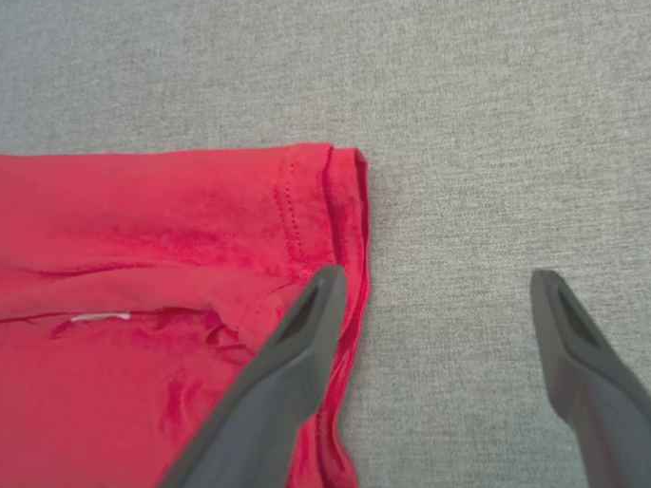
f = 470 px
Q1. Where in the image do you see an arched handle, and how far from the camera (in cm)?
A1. I don't see an arched handle.

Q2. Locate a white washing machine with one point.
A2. I can't find the white washing machine in this picture.

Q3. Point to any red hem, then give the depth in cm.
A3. (354, 257), 16 cm

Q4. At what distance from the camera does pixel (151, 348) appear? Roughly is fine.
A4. 18 cm

